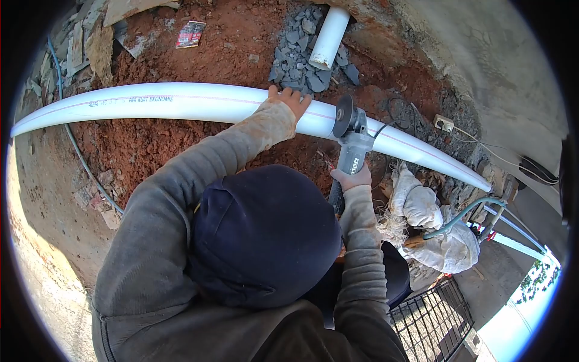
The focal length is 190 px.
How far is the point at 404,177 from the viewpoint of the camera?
1.862 ft

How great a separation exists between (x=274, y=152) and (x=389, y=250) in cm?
47.1

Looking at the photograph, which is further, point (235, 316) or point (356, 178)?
point (356, 178)

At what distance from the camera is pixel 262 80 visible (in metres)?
0.563

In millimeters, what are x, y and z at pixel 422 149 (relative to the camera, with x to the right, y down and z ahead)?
(462, -115, 529)

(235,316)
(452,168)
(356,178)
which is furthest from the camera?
(452,168)

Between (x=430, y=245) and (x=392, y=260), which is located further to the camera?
(x=430, y=245)

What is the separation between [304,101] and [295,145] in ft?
0.927

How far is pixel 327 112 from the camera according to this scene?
41.3cm

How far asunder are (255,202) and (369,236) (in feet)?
0.911

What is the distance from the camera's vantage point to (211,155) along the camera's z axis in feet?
0.796

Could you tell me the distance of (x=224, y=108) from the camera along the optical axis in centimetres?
34.9

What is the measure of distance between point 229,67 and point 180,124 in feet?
0.759

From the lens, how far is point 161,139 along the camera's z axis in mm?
436

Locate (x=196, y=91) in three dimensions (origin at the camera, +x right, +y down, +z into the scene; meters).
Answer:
(-0.203, -0.192, 0.322)

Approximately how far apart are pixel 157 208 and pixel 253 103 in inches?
10.93

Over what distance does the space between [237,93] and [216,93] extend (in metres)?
0.045

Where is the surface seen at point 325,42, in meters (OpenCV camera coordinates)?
(0.122, -0.507, 0.524)

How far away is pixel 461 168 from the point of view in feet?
2.268

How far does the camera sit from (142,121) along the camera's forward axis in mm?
444

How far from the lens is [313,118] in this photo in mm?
406

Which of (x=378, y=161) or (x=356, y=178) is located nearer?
(x=356, y=178)

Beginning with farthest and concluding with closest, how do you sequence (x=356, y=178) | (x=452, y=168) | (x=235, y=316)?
1. (x=452, y=168)
2. (x=356, y=178)
3. (x=235, y=316)
